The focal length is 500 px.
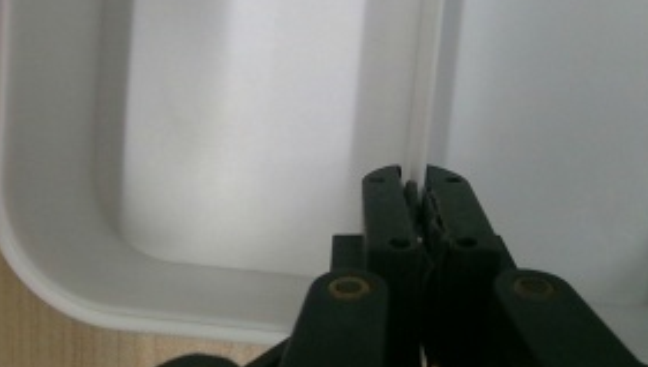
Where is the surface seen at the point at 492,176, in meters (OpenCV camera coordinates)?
(0.039, -0.002, 0.112)

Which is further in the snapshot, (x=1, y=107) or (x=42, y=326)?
(x=42, y=326)

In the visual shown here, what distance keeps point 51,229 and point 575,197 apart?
0.110 m

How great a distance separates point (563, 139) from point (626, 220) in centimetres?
2.5

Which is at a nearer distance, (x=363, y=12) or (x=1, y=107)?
(x=1, y=107)

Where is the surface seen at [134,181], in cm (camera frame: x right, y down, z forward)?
(-4.2, -0.1, 11.4)

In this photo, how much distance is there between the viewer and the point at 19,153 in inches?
4.13

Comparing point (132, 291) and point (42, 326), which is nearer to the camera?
point (132, 291)

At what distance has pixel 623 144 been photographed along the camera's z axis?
111mm

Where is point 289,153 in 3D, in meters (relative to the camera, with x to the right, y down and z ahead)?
(-0.008, -0.007, 0.114)

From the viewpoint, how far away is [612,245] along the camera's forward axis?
11.3cm

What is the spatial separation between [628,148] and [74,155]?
120mm

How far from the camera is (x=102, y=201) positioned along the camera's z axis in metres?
0.113

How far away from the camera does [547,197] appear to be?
11.2 cm

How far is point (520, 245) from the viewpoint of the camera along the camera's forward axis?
4.49 inches

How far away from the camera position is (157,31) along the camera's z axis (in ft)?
0.361

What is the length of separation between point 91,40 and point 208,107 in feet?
0.087

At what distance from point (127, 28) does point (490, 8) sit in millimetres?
79

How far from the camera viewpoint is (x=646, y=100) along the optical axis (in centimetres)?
11.0

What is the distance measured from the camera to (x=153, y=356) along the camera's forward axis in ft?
0.427

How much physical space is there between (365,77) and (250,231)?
0.044 metres
